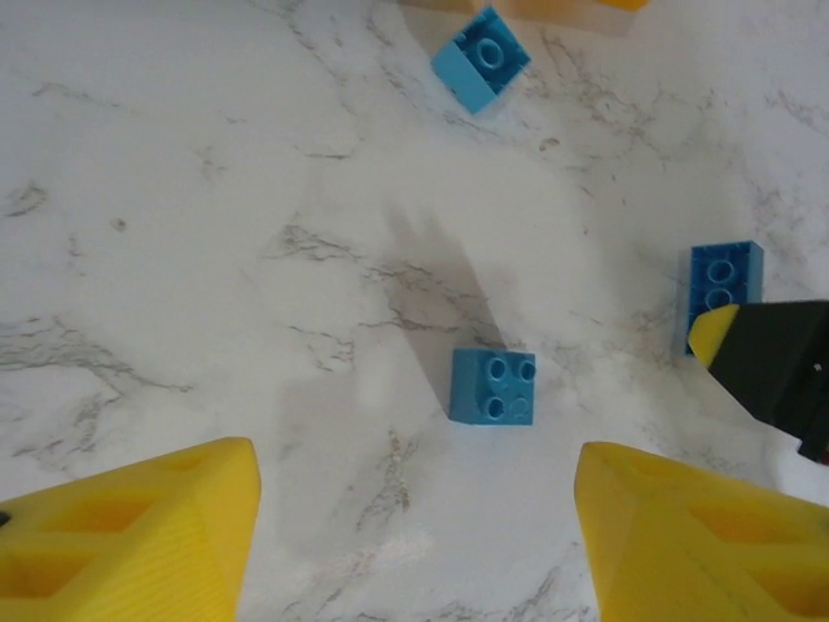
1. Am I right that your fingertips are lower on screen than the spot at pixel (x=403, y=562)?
no
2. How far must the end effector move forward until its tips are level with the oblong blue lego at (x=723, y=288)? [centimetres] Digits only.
18.3
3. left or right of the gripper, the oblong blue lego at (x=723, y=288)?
right
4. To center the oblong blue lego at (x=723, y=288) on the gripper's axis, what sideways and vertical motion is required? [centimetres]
right by 16.8 and down by 5.5
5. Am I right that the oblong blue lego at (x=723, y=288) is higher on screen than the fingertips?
yes
